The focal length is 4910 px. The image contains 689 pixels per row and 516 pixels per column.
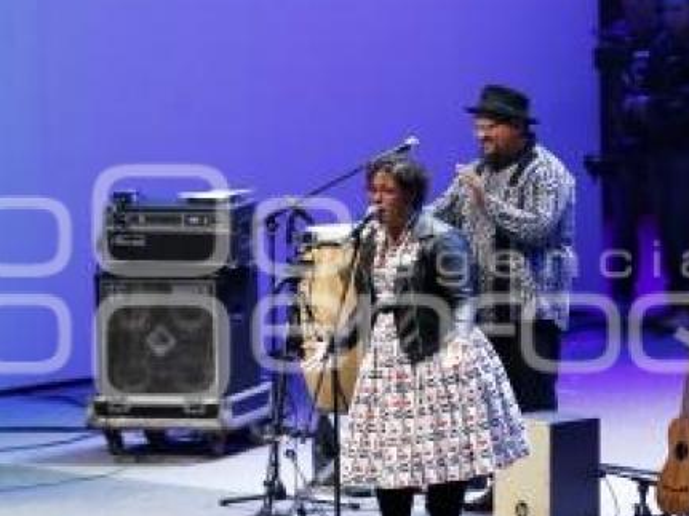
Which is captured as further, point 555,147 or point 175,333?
point 555,147

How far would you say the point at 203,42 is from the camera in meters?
30.1

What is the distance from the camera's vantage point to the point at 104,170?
29.2m

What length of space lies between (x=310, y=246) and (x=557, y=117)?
46.4 ft

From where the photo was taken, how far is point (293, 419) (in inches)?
1002

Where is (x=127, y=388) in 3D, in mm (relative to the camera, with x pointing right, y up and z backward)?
(-1095, -660, -24736)

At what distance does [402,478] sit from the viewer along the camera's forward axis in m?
17.6

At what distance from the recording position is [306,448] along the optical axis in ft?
81.0

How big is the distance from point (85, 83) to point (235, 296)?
4157mm

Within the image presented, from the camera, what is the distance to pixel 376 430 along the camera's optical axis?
58.0 feet

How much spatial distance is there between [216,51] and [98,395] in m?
5.86

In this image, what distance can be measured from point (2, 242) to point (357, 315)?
383 inches

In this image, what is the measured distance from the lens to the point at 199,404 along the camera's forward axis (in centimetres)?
2439

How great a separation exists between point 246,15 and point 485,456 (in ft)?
43.2

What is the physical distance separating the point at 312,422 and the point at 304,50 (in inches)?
314

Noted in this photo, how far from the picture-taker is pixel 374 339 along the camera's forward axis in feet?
58.9

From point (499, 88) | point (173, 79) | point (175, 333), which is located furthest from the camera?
point (173, 79)

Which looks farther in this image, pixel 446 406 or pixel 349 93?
pixel 349 93

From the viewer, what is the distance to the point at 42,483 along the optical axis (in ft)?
76.3

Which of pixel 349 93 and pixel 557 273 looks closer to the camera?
pixel 557 273

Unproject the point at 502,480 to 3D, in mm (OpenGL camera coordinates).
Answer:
(644, -905, -19972)

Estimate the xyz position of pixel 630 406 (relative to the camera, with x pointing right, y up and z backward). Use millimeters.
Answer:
(1553, -807, -26600)

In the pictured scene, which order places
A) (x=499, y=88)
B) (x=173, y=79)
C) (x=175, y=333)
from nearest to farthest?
(x=499, y=88) → (x=175, y=333) → (x=173, y=79)
